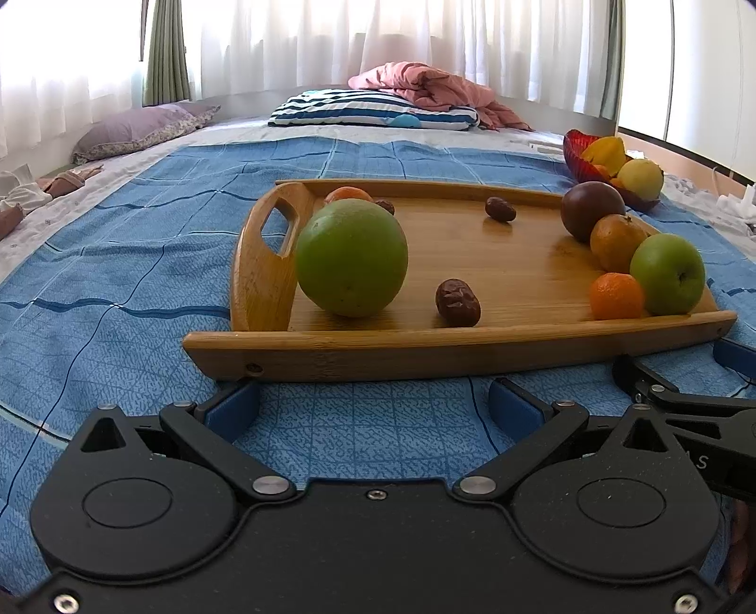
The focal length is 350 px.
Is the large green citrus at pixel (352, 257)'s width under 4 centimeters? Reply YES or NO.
NO

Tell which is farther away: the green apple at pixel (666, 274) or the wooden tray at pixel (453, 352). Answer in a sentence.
My answer is the green apple.

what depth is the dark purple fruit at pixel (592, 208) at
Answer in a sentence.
The camera is 25.9 centimeters from the dark purple fruit at pixel (592, 208).

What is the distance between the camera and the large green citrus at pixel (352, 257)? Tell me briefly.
Roughly 16.0 centimeters from the viewpoint.

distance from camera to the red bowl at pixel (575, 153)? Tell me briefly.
Roughly 53.8 centimeters.

